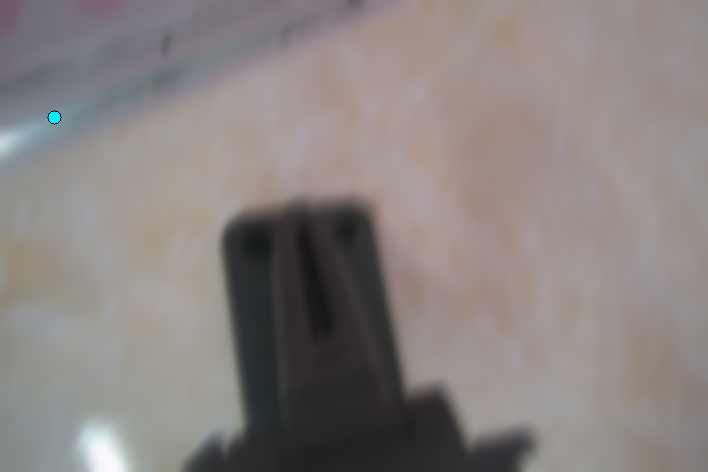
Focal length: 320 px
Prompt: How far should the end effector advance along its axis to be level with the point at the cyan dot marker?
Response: 12.0 cm

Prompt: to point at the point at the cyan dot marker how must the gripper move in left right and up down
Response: 14.9 cm to the left, then 8.4 cm up

